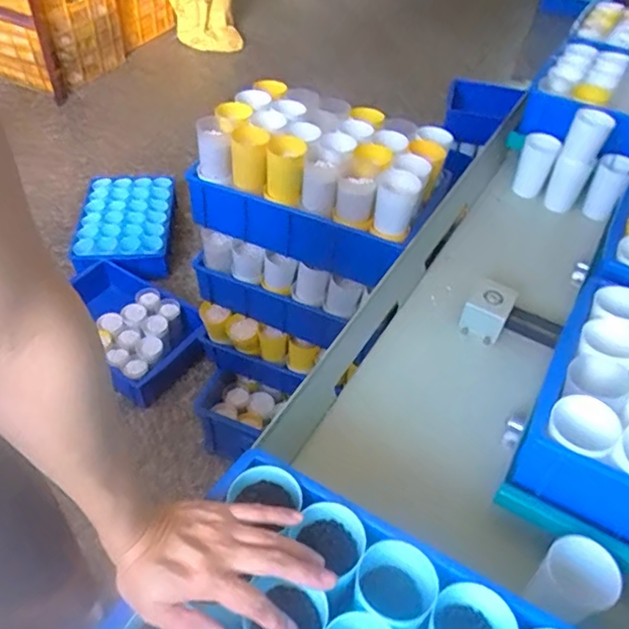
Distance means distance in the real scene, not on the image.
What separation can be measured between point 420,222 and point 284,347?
0.37m

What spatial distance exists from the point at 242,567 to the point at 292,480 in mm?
94

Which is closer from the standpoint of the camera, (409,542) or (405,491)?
(409,542)

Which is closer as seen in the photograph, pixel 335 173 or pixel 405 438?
pixel 335 173

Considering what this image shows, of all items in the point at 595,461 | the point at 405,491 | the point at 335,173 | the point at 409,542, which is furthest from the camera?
the point at 405,491

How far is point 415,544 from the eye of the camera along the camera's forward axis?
0.47 m

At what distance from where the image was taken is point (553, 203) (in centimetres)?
114.8

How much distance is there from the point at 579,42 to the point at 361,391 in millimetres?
1416

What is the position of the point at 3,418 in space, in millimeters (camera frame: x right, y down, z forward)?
(-177, 59, 326)

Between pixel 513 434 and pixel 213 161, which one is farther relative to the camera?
pixel 213 161

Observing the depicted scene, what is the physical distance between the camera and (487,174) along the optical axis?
1.20 m

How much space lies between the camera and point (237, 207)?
0.97m

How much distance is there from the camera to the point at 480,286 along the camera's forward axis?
862 millimetres

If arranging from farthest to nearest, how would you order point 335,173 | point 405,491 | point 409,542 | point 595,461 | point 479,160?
point 479,160, point 405,491, point 335,173, point 595,461, point 409,542

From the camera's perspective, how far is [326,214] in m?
0.92

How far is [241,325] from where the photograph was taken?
1152 mm

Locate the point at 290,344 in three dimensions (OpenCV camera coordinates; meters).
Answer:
(-0.047, 0.058, 1.126)

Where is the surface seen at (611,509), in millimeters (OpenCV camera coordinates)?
(292, 193, 564)

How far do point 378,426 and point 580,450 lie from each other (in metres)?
0.53

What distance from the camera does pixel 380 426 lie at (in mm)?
1047

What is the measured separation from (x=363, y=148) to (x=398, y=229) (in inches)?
6.72

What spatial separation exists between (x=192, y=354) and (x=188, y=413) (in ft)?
0.52

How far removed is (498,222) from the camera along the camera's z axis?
120.1 centimetres
